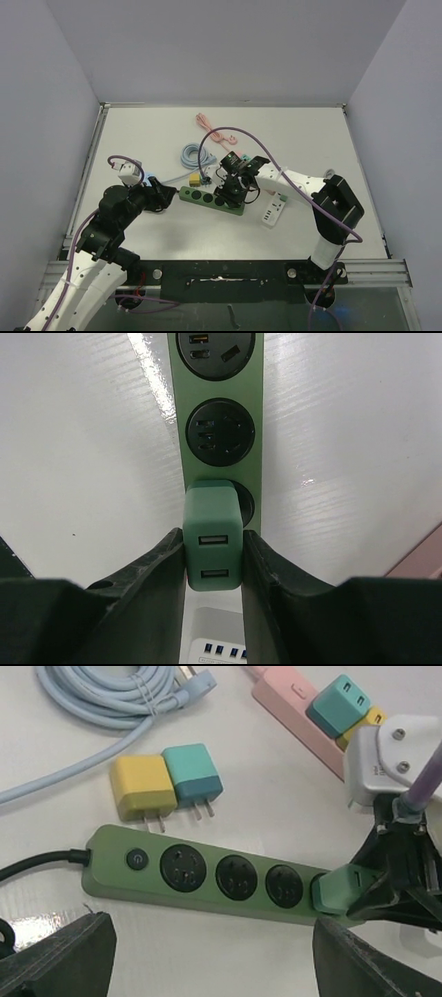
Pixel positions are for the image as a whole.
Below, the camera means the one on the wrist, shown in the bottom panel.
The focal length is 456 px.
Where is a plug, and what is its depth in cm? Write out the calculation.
Position in the image: (334, 894)
Opposite edges: (325, 872), (357, 900)
Size in pixels = √((357 - 325)² + (900 - 872)²) = 43 px
Real size ≈ 3.5 cm
Depth = focal length × real size / size in pixels = 456 × 3.5 / 43 = 37.1 cm
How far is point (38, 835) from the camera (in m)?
0.320
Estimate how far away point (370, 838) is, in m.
0.337
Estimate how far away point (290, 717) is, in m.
0.455
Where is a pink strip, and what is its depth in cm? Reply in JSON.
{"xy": [296, 688], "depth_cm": 45.1}
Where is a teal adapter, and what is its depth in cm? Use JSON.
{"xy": [193, 773], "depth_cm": 36.4}
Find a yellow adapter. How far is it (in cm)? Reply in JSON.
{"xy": [142, 787], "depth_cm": 33.9}
